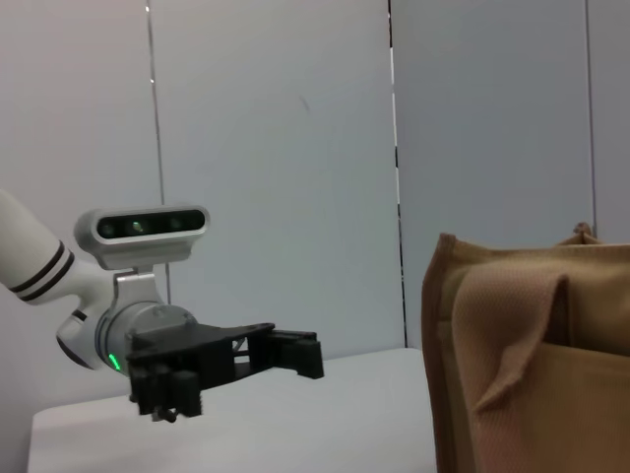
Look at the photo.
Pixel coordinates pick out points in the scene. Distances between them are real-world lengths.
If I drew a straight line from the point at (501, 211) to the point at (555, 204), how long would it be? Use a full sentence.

distance from the point at (501, 211) to the point at (555, 204) is roughly 3.7 in

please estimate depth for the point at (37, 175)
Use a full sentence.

Relative to the camera, the point at (37, 175) sits at a depth of 32.3 in.

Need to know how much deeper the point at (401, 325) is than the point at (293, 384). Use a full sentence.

Subtracting the depth of the point at (293, 384) from that of the point at (401, 325) gives 8.1 in.

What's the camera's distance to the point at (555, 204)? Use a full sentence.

The point at (555, 204) has a depth from the camera of 29.6 in.

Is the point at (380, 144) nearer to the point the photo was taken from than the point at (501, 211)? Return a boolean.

false

